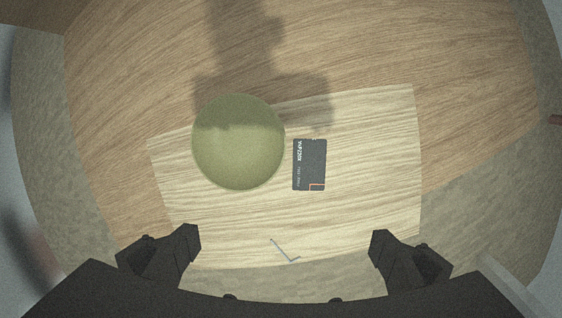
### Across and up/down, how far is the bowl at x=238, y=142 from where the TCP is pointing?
Left by 78 millimetres and up by 36 millimetres

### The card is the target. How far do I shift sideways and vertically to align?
Right by 35 millimetres and up by 1 millimetre

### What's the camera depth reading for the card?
331 millimetres

